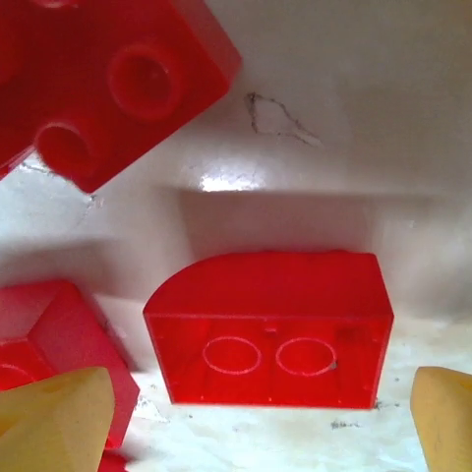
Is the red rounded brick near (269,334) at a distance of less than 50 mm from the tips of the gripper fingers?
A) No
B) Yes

B)

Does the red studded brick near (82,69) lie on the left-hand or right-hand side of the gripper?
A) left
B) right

A)

